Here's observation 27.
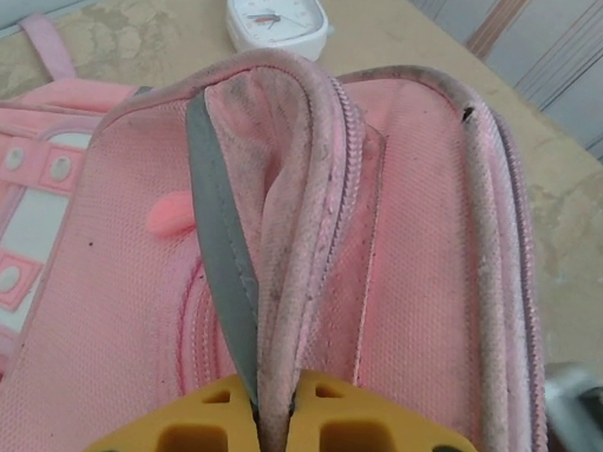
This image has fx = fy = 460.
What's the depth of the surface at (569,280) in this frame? 0.452 meters.
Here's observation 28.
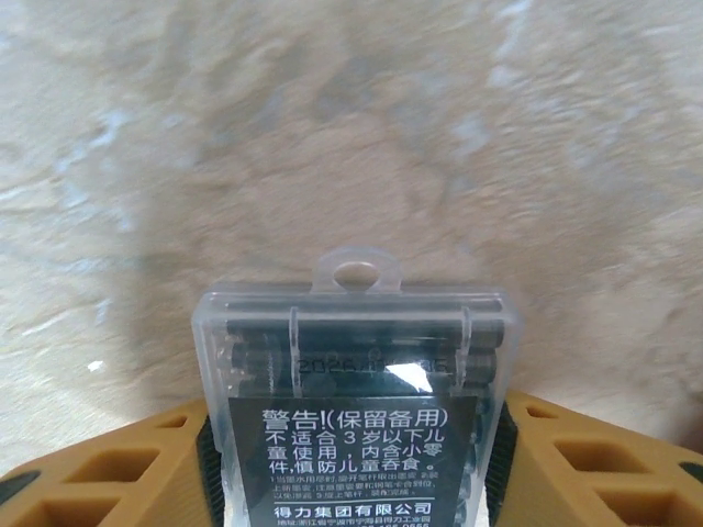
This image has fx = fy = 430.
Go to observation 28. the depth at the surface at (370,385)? 0.074 meters.
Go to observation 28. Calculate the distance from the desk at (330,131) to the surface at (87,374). 0.071 meters.
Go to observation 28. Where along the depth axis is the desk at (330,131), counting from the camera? 0.068 meters.
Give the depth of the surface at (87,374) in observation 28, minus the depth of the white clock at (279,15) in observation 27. -0.368 meters.
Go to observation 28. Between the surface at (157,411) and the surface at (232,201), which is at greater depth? The surface at (157,411).
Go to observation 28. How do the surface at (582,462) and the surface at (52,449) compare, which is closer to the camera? The surface at (582,462).
